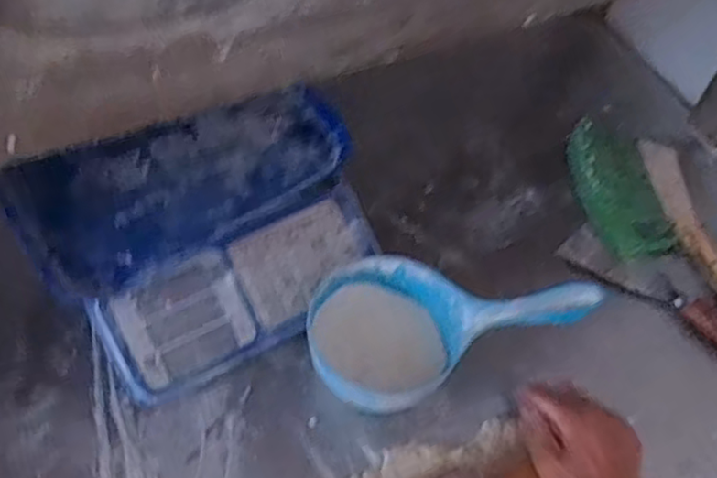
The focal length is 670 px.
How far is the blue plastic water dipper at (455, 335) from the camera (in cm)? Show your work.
Opposite edges: (355, 407), (595, 284)
Physical span: about 23.6 cm
Span in the image = sqrt((595 - 355)^2 + (407 - 284)^2) = 270 px
Depth = focal length * physical span / span in the image = 670 * 23.6 / 270 = 58.6 cm
